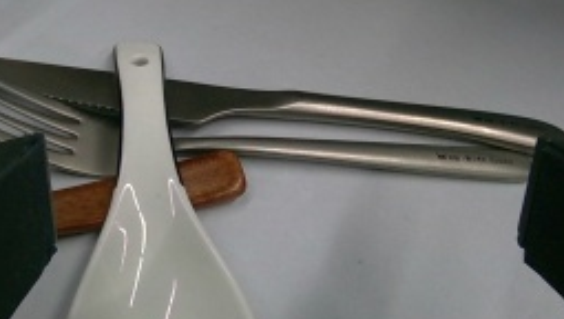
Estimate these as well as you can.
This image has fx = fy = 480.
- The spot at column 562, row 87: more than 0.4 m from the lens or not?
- nope
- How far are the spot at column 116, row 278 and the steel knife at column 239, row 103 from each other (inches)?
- 2.9 in
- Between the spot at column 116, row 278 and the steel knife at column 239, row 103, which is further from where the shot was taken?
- the steel knife at column 239, row 103
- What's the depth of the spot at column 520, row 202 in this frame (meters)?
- 0.171 m
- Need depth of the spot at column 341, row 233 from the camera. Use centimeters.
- 15.0 cm
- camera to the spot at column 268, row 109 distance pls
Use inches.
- 6.5 in
